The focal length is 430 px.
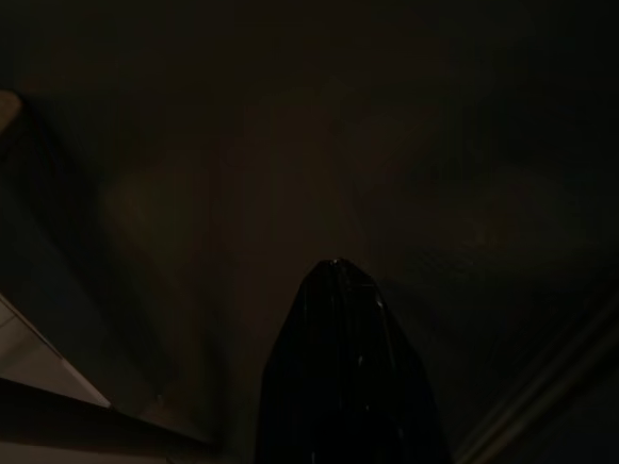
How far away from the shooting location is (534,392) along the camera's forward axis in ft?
0.374

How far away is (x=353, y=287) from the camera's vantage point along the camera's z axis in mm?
91

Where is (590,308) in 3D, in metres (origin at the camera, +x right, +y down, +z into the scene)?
(0.057, 0.015, 0.086)

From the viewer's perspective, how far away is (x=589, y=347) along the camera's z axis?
0.305 ft

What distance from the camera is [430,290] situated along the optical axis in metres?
0.112

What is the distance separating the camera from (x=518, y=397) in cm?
12.1

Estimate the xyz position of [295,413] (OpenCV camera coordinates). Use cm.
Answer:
(-0.2, 2.9, 6.9)

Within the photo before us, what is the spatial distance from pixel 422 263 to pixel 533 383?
0.044 metres

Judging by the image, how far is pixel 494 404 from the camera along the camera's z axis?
13.2 cm

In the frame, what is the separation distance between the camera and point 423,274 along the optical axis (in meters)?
0.110

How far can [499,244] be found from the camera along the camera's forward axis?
0.091 meters

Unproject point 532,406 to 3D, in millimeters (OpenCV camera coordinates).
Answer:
(62, 49, 120)

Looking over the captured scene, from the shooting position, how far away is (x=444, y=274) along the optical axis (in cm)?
10.6
